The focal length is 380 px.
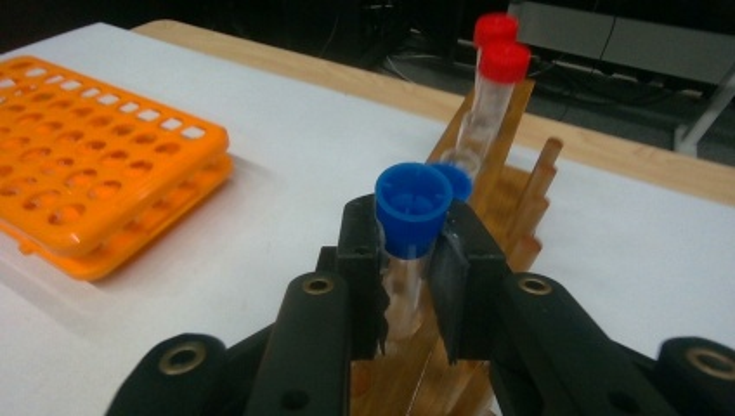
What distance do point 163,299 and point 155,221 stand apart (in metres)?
0.050

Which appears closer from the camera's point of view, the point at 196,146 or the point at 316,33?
the point at 196,146

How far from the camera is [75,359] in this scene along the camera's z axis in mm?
194

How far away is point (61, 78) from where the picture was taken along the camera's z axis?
31.4 centimetres

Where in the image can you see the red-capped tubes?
(501, 59)

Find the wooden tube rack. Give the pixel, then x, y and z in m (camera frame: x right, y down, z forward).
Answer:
(510, 196), at (0.102, -0.008, 0.268)

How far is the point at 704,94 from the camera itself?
1668mm

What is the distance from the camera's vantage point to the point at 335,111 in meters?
0.372

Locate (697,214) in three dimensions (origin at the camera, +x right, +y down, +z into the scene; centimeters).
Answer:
(24.9, 0.5, 28.2)

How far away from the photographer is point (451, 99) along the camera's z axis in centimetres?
43.4

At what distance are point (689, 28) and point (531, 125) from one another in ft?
4.351

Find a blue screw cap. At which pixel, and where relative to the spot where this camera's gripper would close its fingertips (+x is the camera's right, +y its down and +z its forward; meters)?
(411, 227), offset (0.000, -0.003, -0.042)

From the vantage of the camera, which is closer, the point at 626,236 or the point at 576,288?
the point at 576,288

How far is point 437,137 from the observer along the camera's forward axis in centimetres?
34.5

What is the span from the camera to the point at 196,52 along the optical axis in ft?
1.508

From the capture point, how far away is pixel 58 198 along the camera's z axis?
8.32 inches

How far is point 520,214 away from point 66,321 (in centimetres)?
26.6

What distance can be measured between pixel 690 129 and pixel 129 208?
5.772ft

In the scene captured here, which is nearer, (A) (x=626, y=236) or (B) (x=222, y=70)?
(A) (x=626, y=236)

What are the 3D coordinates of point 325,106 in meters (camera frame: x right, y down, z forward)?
(-0.042, -0.101, 0.379)
